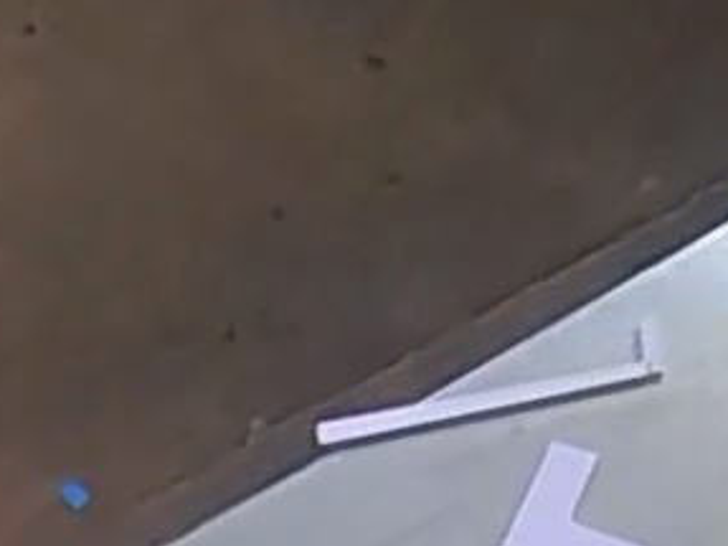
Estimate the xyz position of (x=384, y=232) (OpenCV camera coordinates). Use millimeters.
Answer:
(19, -37, 1670)

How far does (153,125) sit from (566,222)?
19.10 inches

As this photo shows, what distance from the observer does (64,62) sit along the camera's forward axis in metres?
1.93

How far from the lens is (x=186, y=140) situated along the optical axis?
183.9 centimetres

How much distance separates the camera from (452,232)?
5.366 feet

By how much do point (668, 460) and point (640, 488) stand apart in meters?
0.02

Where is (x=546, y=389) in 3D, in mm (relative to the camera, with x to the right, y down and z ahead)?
(65, 42, 647)

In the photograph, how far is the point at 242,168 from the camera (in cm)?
178.2

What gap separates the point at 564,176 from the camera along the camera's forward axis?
1.64m

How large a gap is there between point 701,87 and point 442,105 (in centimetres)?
24.9

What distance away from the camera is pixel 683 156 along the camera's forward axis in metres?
1.64

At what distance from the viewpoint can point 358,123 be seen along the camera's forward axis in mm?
1780

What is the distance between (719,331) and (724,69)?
1.13m

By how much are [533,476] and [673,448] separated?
0.05 m

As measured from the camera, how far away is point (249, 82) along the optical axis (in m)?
1.85

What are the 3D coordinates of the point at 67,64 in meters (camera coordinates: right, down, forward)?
(-0.310, -0.218, 1.931)

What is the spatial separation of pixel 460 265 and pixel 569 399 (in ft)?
3.24

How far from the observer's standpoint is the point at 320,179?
1740 millimetres
